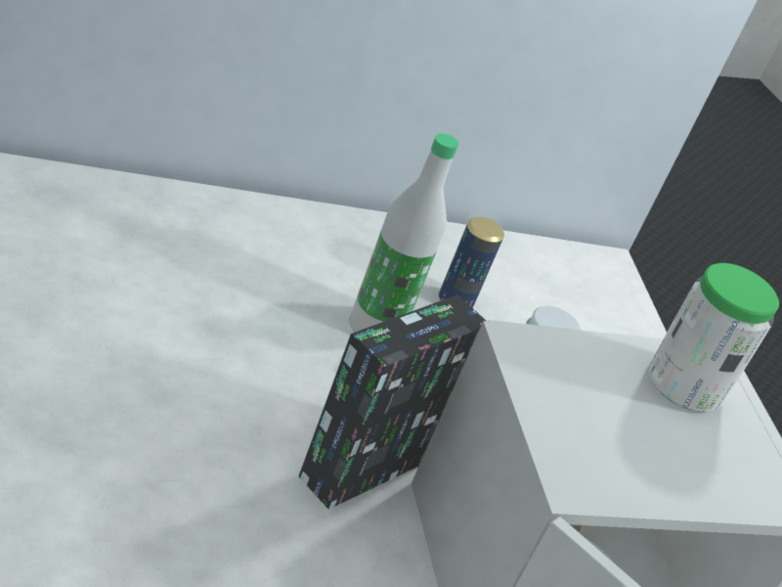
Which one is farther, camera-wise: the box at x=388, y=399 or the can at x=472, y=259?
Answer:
Of the two, the box at x=388, y=399 and the can at x=472, y=259, the farther is the can.
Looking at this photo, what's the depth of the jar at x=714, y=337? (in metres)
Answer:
The distance between the lens and the jar at x=714, y=337 is 1.3 m.
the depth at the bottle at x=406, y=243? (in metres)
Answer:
Measured from the camera, the bottle at x=406, y=243 is 1.6 m away.
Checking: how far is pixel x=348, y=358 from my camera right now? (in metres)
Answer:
The camera sees pixel x=348, y=358 at a depth of 1.4 m.
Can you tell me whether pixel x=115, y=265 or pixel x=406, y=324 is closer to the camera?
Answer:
For pixel x=115, y=265 versus pixel x=406, y=324, closer to the camera is pixel x=406, y=324.
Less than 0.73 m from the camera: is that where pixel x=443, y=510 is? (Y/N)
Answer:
N
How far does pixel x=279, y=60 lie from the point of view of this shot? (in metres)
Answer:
The estimated depth of pixel x=279, y=60 from the camera is 1.8 m.
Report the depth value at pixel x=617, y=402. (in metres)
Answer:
Pixel x=617, y=402 sits 1.3 m from the camera.
